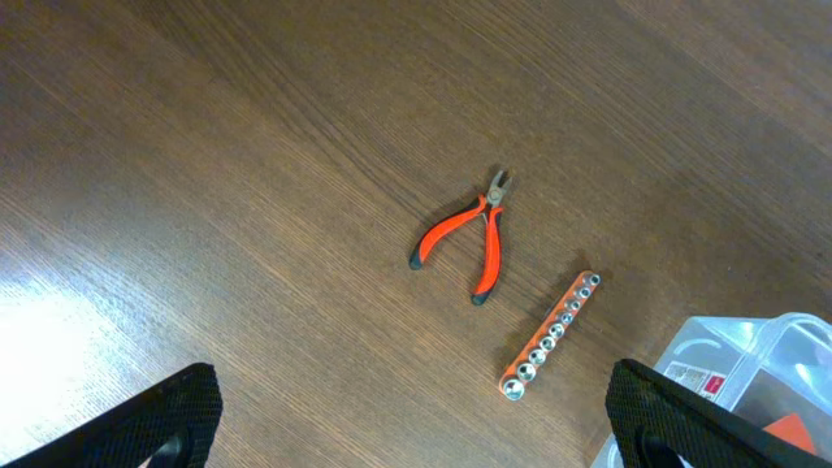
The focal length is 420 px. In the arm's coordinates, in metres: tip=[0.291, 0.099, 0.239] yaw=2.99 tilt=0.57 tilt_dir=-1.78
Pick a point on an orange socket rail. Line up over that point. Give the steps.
Orange socket rail: at (521, 372)
Going straight down, the gripper lands at: (405, 312)
Offset right in the picture ≈ 0.091 m
Offset up in the picture ≈ -0.045 m
Picture right, in the arm's axes = (cos(yaw), sin(yaw)) = (cos(2.99), sin(2.99)) = (-0.989, 0.151)
Picture up, in the arm's axes = (-sin(yaw), cos(yaw)) = (-0.151, -0.989)
Move = offset right × picture right + offset up × picture up = 0.091 × (-0.989, 0.151) + (-0.045) × (-0.151, -0.989) = (-0.083, 0.058) m
Goal = tip + move = (0.291, 0.099) + (-0.083, 0.058) = (0.208, 0.157) m
Length of the move = √((-0.083)² + 0.058²) = 0.101 m
Lined up before the move (within 0.02 m)? 0.101 ≥ 0.02, so no
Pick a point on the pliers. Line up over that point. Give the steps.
Pliers: at (484, 207)
Going straight down, the gripper lands at: (405, 312)
Offset right in the picture ≈ 0.064 m
Offset up in the picture ≈ 0.087 m
Picture right, in the arm's axes = (cos(yaw), sin(yaw)) = (cos(2.99), sin(2.99)) = (-0.989, 0.151)
Picture up, in the arm's axes = (-sin(yaw), cos(yaw)) = (-0.151, -0.989)
Move = offset right × picture right + offset up × picture up = 0.064 × (-0.989, 0.151) + 0.087 × (-0.151, -0.989) = (-0.076, -0.076) m
Goal = tip + move = (0.291, 0.099) + (-0.076, -0.076) = (0.215, 0.023) m
Length of the move = √((-0.076)² + (-0.076)²) = 0.107 m
Lined up before the move (within 0.02 m)? 0.107 ≥ 0.02, so no
